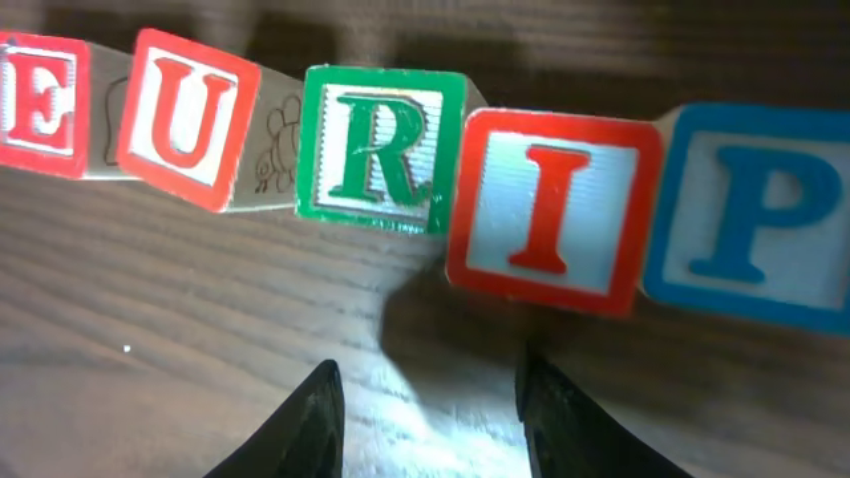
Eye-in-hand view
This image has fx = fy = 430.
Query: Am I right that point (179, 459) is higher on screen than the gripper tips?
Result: Nope.
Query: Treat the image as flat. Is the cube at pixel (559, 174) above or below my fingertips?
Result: Above.
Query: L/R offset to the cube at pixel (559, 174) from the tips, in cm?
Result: right 2.2
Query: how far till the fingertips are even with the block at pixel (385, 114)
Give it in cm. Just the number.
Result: 0.6
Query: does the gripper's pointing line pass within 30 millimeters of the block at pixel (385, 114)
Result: Nope.
